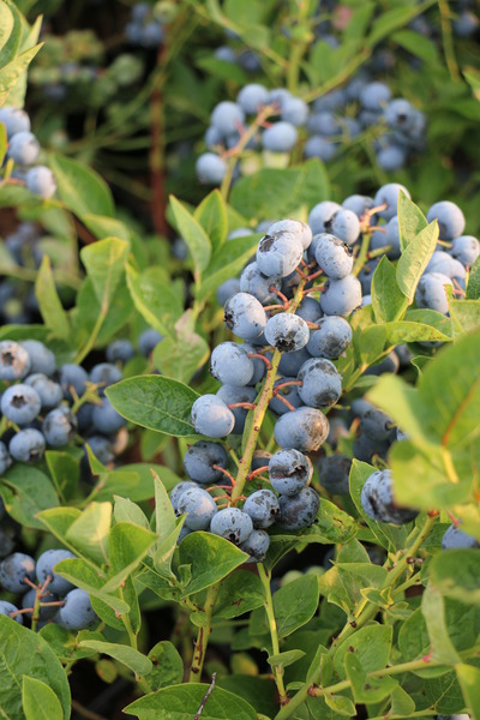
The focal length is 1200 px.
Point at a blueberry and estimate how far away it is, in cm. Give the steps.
Location: (301, 430)
Endpoints: (274, 433), (328, 426)
Apparent span = √((328 - 274)² + (433 - 426)²) = 54 px
True span ≈ 1.5 cm
Distance = focal length × true span / apparent span = 1200 × 1.5 / 54 = 33.3 cm
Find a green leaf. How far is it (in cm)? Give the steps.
Location: (190, 705)
Endpoints: (124, 708), (251, 706)
Apparent span = √((251 - 124)² + (708 - 706)²) = 127 px
True span ≈ 3.3 cm
Distance = focal length × true span / apparent span = 1200 × 3.3 / 127 = 31.2 cm
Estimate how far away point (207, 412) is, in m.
0.324
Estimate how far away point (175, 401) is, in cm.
34.3
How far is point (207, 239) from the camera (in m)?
0.391
